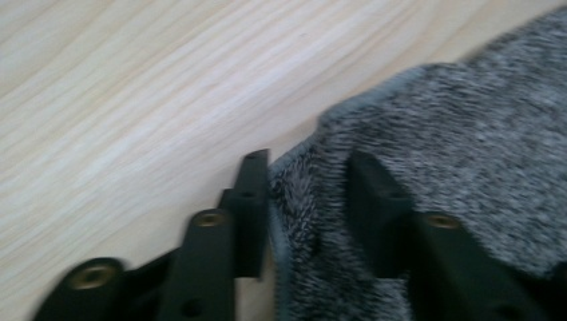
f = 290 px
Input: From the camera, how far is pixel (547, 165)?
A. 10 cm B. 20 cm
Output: A
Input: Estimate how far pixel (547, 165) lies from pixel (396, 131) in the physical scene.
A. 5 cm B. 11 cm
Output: A
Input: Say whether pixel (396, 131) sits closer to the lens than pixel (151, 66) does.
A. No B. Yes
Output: B
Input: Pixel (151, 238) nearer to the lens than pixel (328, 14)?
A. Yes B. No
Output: A
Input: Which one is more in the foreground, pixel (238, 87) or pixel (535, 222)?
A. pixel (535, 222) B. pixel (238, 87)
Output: A
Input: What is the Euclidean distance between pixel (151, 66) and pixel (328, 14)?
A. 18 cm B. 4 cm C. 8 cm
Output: C
